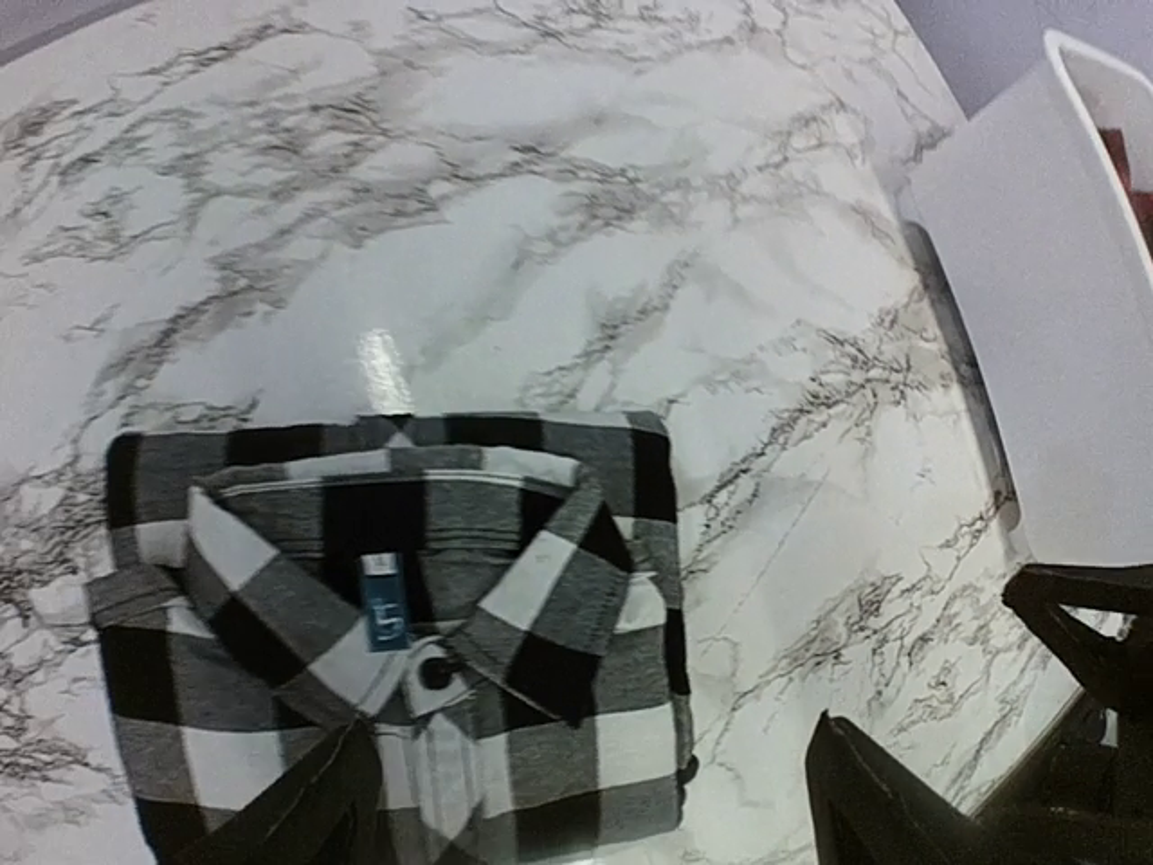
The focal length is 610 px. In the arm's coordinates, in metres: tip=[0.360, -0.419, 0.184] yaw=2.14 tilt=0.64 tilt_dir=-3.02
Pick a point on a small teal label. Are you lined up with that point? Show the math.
Small teal label: at (382, 577)
Where the gripper would land if it went straight down: (485, 634)
Offset right in the image ~ -0.038 m
Offset up in the image ~ 0.023 m
Image right, in the arm's axes = (cos(yaw), sin(yaw)) = (cos(2.14), sin(2.14)) = (-0.539, 0.842)
Image up, in the arm's axes = (-sin(yaw), cos(yaw)) = (-0.842, -0.539)
Move = offset right * image right + offset up * image up = -0.038 * (-0.539, 0.842) + 0.023 * (-0.842, -0.539) = (0.001, -0.044) m
New position = tip + move = (0.360, -0.419) + (0.001, -0.044) = (0.361, -0.463) m
Length of the move = sqrt(0.001**2 + (-0.044)**2) = 0.044 m
Lined up (within 0.02 m)? 0.044 >= 0.02, so no
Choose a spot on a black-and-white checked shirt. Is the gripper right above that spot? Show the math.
Black-and-white checked shirt: at (530, 721)
Where the gripper would land if it went straight down: (485, 634)
Offset right in the image ~ 0.016 m
Offset up in the image ~ -0.035 m
Image right, in the arm's axes = (cos(yaw), sin(yaw)) = (cos(2.14), sin(2.14)) = (-0.539, 0.842)
Image up, in the arm's axes = (-sin(yaw), cos(yaw)) = (-0.842, -0.539)
Move = offset right * image right + offset up * image up = 0.016 * (-0.539, 0.842) + (-0.035) * (-0.842, -0.539) = (0.021, 0.032) m
New position = tip + move = (0.360, -0.419) + (0.021, 0.032) = (0.381, -0.387) m
Length of the move = sqrt(0.021**2 + 0.032**2) = 0.038 m
Lined up (within 0.02 m)? 0.038 >= 0.02, so no
